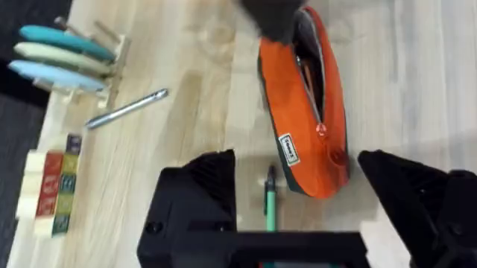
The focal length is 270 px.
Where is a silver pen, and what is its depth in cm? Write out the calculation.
Location: (127, 109)
Edge pixels: (86, 126), (168, 91)
Apparent span = sqrt((168 - 86)^2 + (126 - 91)^2) = 89 px
Actual span ≈ 14.4 cm
Depth = focal length * actual span / apparent span = 270 * 14.4 / 89 = 43.7 cm
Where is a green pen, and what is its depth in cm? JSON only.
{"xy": [270, 205], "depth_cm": 34.8}
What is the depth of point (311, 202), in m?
0.347
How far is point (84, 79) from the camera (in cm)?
36.1
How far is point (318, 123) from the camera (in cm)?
26.9
